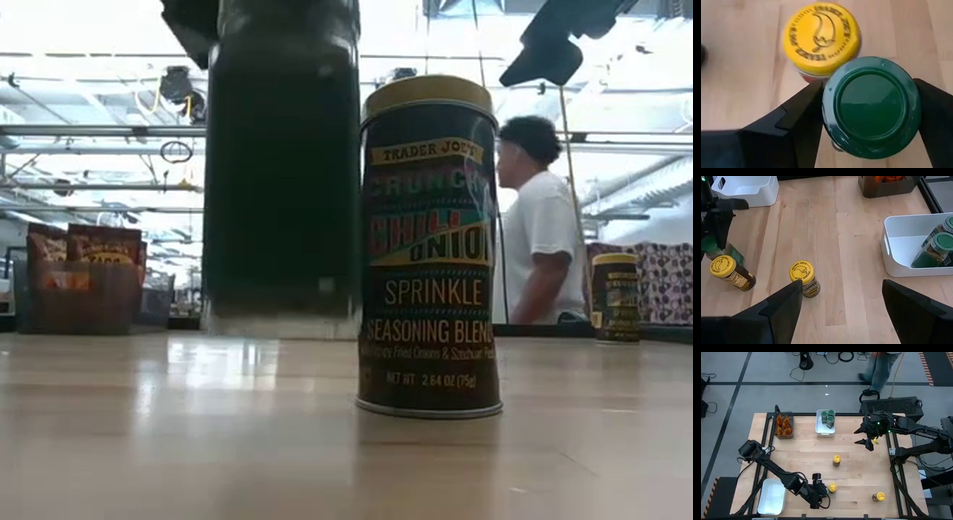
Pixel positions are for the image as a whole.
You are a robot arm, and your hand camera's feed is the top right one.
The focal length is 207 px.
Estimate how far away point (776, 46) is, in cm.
24.3
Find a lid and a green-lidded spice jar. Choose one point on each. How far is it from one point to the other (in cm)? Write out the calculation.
Lid: at (831, 129), depth: about 8.8 cm
Green-lidded spice jar: at (871, 105), depth: about 8.9 cm
Gap across the image: about 2.0 cm
Depth gap = 8.9 - 8.8 = 0.1 cm
Distance = sqrt(gap across the image^2 + depth gap^2) = sqrt(2.0^2 + 0.1^2) = 2.0 cm
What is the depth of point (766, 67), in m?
0.234
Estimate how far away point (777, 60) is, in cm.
23.6
